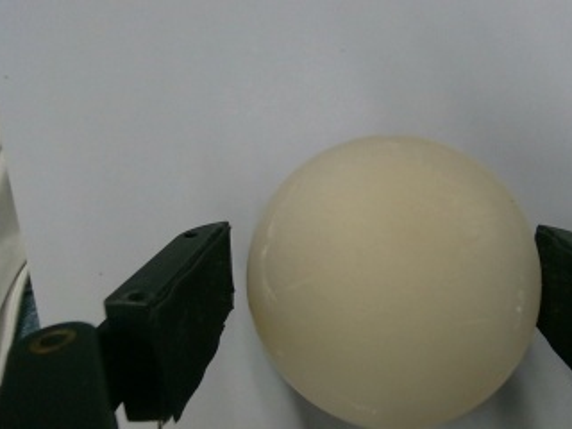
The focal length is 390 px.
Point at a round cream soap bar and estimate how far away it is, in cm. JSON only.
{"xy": [395, 277], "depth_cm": 8.1}
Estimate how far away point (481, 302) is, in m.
0.08
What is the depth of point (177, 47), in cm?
13.6
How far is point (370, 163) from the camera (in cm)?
8.9
